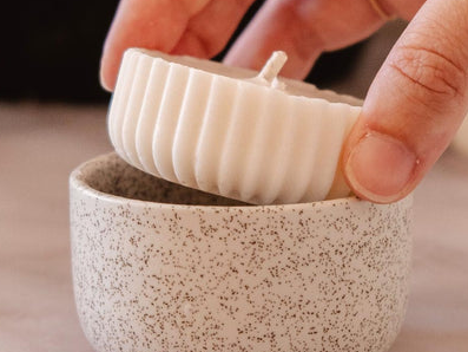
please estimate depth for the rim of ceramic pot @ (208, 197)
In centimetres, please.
49.5
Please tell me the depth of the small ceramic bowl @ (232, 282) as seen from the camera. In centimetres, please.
42.7
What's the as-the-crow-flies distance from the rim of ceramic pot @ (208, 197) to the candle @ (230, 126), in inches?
2.6
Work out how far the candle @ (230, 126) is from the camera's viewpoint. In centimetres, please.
43.3
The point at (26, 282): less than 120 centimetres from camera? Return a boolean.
true
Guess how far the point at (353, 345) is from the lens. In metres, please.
0.441
